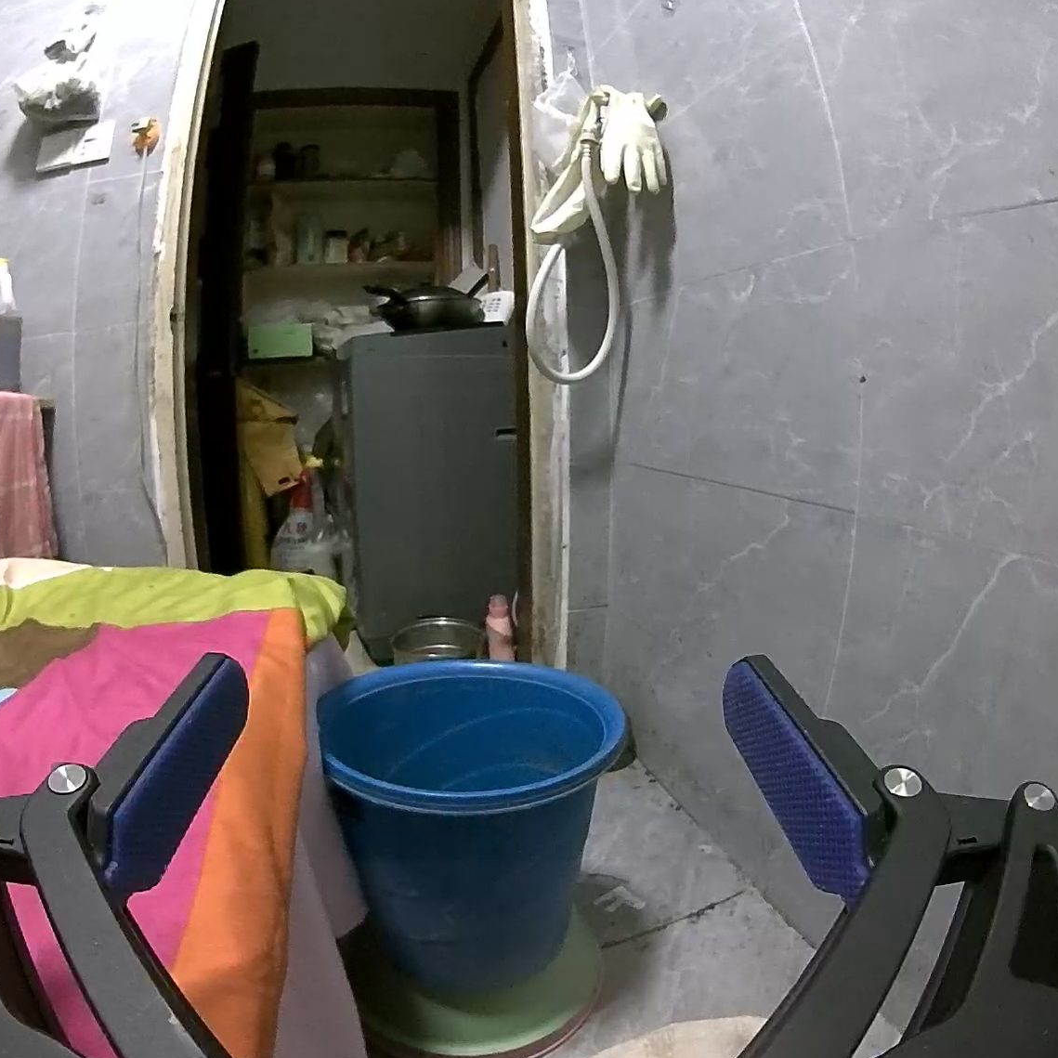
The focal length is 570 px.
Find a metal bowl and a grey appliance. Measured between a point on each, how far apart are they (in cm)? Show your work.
Metal bowl: pixel (432, 640), depth ≈ 136.9 cm
Grey appliance: pixel (437, 477), depth ≈ 140.5 cm
Gap in the image plane ≈ 39.9 cm
Depth gap = 140.5 - 136.9 = 3.6 cm
Total distance = √(gap in the image plane² + depth gap²) = √(39.9² + 3.6²) = 40.1 cm
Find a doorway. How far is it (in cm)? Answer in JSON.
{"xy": [353, 264], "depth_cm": 212.9}
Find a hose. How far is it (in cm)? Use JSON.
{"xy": [613, 291], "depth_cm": 92.4}
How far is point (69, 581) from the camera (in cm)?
51.8
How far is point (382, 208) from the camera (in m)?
2.13
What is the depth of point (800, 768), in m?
0.08
